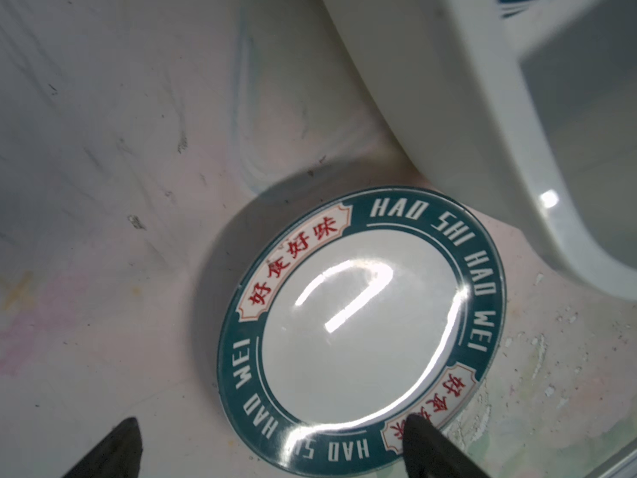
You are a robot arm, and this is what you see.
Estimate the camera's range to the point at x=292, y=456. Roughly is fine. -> Somewhere near 18 centimetres.
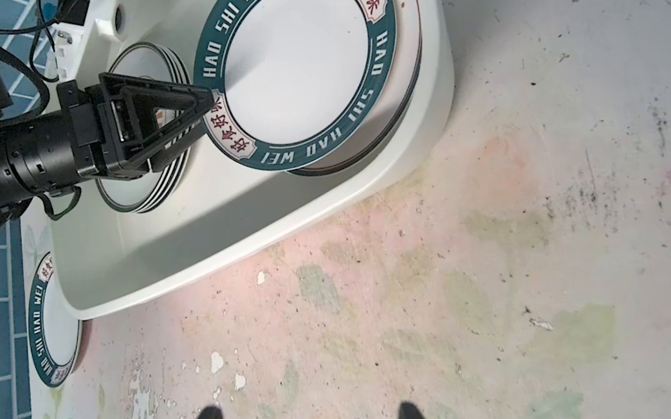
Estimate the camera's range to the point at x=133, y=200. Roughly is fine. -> Somewhere near 47 centimetres.
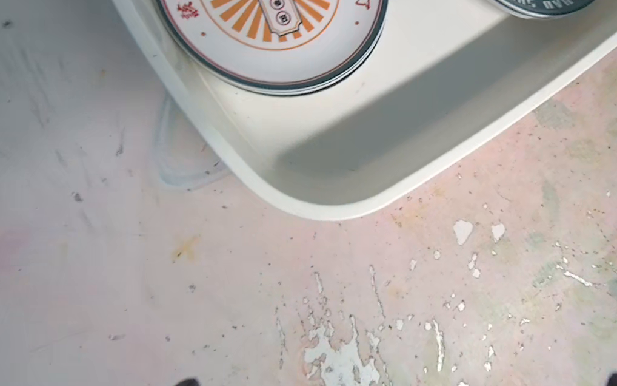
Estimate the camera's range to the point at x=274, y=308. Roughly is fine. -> Somewhere near 35 centimetres.
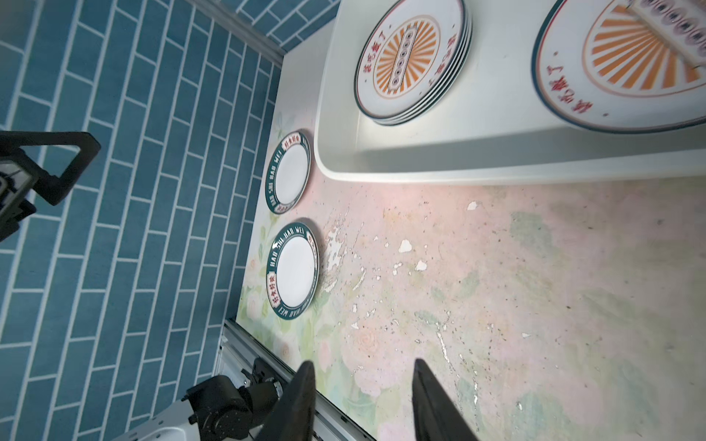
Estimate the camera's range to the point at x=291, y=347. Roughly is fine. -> Somewhere near 49 centimetres.
